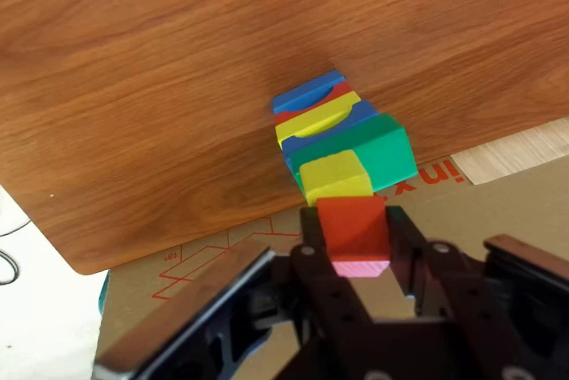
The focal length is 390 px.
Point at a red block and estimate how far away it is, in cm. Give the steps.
Location: (354, 229)
Opposite edges: (350, 197), (359, 277)
Apparent size = sqrt((359 - 350)^2 + (277 - 197)^2) = 81 px
True size ≈ 3.4 cm
Distance from the camera = focal length * true size / apparent size = 390 * 3.4 / 81 = 16.4 cm
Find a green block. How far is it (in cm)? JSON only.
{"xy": [388, 155], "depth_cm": 20.1}
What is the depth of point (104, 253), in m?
0.40
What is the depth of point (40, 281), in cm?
134.0
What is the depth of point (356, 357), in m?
0.08
